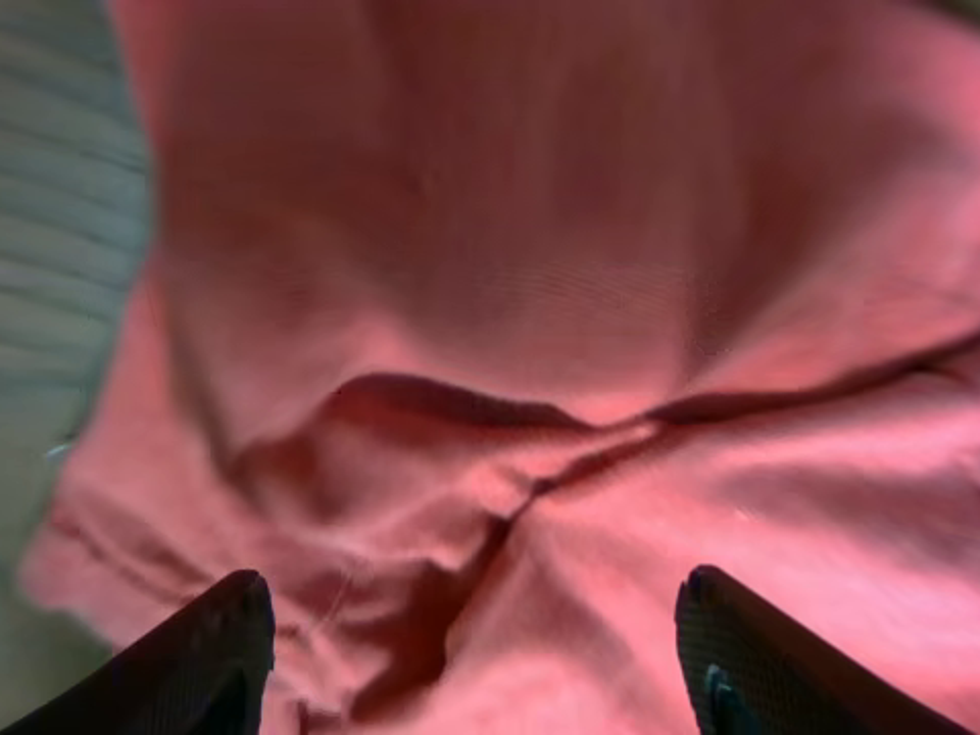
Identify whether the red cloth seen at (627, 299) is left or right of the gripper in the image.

right

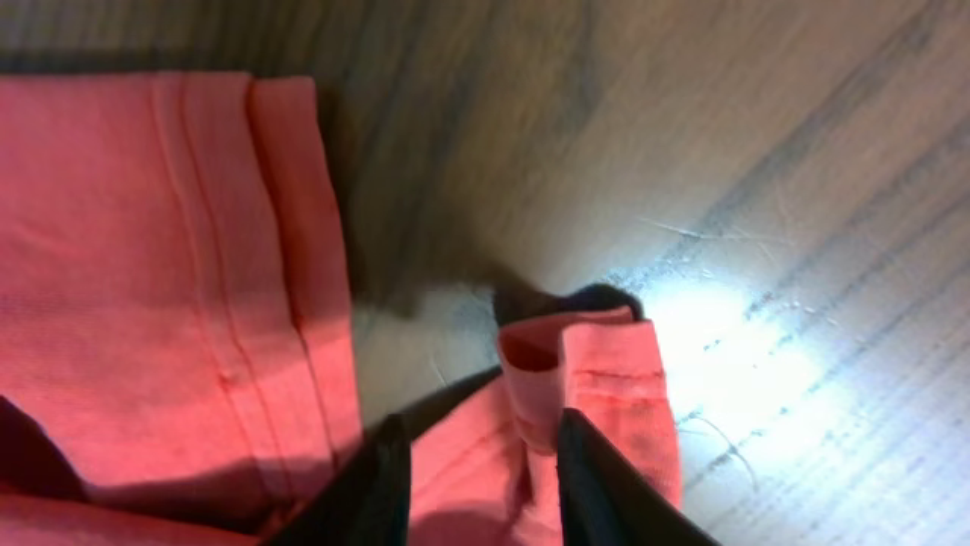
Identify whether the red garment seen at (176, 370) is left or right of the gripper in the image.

left

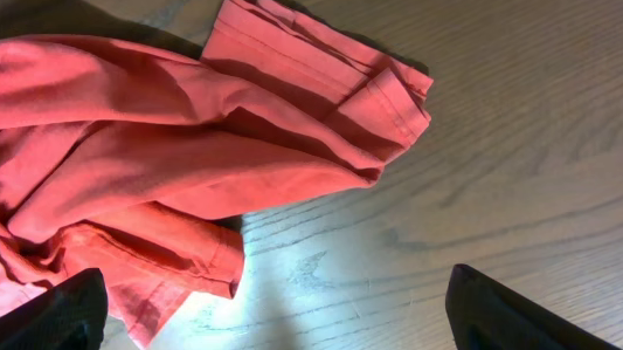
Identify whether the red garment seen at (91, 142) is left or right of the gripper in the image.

left

